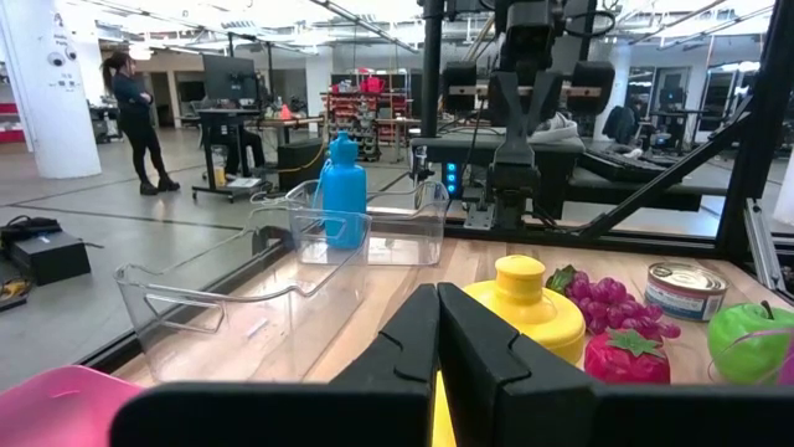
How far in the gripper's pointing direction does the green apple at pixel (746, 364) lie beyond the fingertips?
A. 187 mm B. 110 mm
A
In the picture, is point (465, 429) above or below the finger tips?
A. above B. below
B
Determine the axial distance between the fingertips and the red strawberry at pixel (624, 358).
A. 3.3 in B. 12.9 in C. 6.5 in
C
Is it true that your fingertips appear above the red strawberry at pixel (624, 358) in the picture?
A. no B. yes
B
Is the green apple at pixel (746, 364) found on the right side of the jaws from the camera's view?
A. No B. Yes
B
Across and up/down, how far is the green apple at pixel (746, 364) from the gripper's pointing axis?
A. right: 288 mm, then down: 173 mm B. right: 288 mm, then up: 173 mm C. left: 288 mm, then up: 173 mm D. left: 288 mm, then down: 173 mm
A
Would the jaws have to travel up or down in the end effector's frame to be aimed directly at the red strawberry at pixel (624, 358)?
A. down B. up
A
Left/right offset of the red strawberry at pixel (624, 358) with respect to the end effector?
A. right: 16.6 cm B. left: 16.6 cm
A
